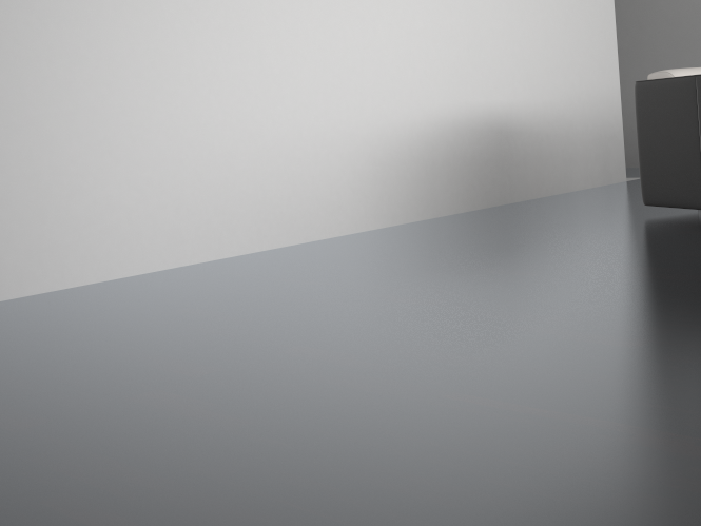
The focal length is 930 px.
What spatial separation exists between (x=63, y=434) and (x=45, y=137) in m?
1.90

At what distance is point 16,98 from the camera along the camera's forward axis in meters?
3.30

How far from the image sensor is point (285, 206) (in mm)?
4313

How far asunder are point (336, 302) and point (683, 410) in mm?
1365

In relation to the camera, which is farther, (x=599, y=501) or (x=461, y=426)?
(x=461, y=426)

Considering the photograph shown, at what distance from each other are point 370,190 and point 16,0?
6.78ft

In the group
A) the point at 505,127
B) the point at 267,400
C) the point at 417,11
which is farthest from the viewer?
the point at 505,127

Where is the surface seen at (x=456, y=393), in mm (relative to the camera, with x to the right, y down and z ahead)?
(207, 251, 1875)

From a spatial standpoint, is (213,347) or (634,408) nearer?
(634,408)

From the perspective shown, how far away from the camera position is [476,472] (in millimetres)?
1469

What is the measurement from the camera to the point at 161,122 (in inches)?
149

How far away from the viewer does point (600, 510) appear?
1.31 meters

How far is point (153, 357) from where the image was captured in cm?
233

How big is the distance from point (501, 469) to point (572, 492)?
13 centimetres

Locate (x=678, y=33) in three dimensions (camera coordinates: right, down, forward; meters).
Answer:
(2.77, -1.93, 7.72)

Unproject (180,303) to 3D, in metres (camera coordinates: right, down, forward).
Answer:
(-0.55, 0.13, 3.06)

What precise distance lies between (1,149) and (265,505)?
2.32m

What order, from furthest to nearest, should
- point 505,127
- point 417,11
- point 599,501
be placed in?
point 505,127 > point 417,11 > point 599,501

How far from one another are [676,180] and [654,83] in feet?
1.55

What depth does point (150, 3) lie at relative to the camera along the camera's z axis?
12.1 feet

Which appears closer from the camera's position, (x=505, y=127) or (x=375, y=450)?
(x=375, y=450)

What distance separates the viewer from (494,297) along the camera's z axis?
2804mm

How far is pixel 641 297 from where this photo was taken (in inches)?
105
